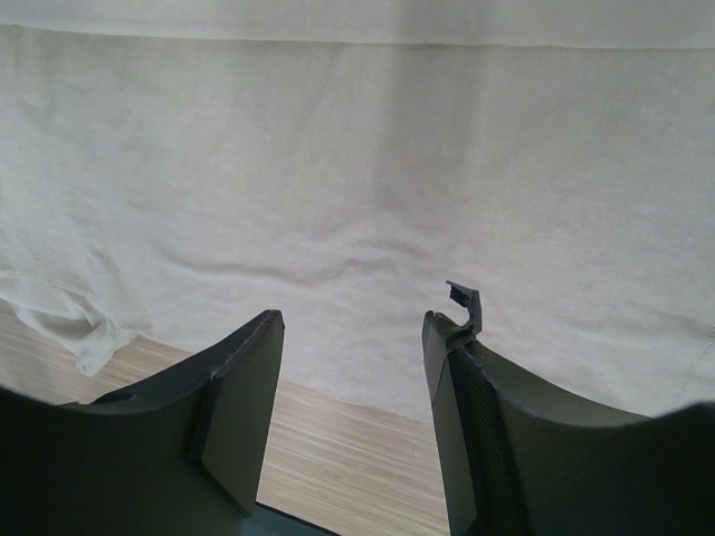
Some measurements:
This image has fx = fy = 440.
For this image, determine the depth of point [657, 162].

I'd estimate 18.6 cm.

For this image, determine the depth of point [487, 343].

I'd estimate 25.6 cm.

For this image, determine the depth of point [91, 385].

I'd estimate 43.9 cm.

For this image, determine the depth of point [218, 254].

I'd estimate 29.4 cm.

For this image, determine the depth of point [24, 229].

I'd estimate 35.0 cm.

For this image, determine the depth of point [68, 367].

I'd estimate 43.7 cm.

